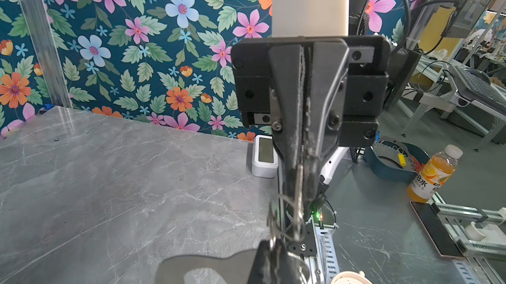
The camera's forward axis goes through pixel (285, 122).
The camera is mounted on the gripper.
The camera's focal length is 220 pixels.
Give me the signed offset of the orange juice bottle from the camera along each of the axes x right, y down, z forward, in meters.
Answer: (0.497, 0.110, 0.651)
